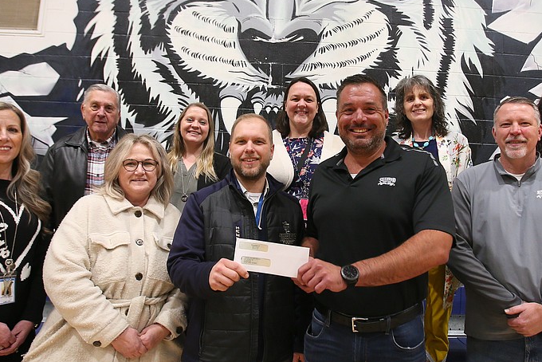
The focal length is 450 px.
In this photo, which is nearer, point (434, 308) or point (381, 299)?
point (381, 299)

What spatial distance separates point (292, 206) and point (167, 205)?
0.56 m

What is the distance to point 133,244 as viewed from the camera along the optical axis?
187 centimetres

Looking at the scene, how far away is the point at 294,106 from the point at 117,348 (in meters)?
1.37

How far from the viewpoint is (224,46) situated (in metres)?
3.79

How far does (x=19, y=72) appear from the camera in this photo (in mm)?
3907

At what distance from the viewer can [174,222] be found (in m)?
1.99

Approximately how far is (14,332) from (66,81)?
255 cm

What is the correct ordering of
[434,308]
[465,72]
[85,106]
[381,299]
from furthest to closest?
[465,72] → [85,106] → [434,308] → [381,299]

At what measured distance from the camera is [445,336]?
2.13 metres

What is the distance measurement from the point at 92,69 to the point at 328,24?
200 cm

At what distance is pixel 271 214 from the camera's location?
1811mm

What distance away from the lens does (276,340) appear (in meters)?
1.77

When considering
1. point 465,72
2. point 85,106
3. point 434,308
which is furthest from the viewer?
point 465,72

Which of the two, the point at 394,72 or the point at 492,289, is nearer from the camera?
the point at 492,289

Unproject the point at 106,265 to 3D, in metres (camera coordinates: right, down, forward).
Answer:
(-0.62, 0.32, 1.83)

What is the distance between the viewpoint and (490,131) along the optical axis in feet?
12.0

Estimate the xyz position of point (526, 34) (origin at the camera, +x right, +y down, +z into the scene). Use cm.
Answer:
(222, -127, 365)

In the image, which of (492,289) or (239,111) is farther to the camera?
(239,111)

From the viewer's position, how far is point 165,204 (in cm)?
202

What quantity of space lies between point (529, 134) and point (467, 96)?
6.81ft

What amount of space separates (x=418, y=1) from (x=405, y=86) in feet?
6.01

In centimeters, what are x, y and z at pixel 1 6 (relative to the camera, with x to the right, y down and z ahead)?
(-222, -146, 399)
